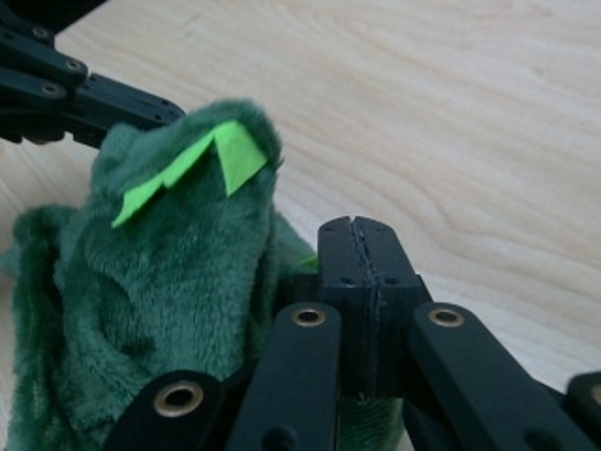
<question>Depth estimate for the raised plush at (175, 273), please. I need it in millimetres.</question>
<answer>About 100 millimeters</answer>
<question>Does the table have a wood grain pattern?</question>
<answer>Yes, it does</answer>
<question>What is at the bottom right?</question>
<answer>A black robot gripper</answer>
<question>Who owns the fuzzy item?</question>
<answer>Can't tell from the photo</answer>
